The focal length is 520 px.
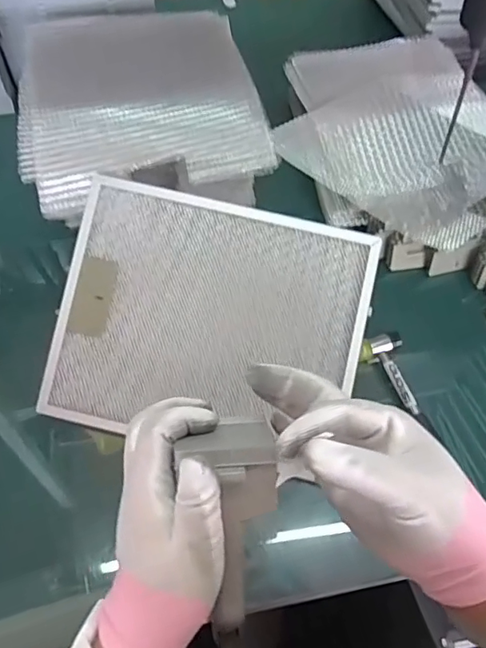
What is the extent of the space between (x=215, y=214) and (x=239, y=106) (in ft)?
0.488

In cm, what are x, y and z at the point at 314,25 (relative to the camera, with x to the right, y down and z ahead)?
(16.4, -68.6, 119.9)

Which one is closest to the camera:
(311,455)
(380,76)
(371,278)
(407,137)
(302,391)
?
(311,455)

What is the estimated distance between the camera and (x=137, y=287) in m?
0.595

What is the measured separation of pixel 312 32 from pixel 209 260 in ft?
2.868

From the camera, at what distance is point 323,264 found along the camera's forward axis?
594 mm

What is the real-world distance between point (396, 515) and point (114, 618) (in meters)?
0.172

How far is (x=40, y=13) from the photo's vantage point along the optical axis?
822 mm

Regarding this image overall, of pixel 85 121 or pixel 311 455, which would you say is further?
pixel 85 121

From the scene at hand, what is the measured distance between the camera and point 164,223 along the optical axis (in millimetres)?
600

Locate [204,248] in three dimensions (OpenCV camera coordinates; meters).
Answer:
(-0.045, -0.087, 0.602)

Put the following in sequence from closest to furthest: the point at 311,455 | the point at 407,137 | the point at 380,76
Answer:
the point at 311,455 → the point at 407,137 → the point at 380,76

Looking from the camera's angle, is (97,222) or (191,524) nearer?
(191,524)

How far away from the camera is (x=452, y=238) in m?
0.629

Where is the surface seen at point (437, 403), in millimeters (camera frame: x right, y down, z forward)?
(391, 161, 1053)

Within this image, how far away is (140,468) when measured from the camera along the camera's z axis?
30.5 centimetres

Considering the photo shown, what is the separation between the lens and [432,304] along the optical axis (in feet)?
3.252

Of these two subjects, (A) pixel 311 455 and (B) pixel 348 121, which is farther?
(B) pixel 348 121

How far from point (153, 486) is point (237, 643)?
54.2 cm

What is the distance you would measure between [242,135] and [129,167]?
5.43 inches

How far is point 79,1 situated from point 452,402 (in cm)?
96.3

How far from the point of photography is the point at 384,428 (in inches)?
11.68

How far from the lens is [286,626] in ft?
2.348
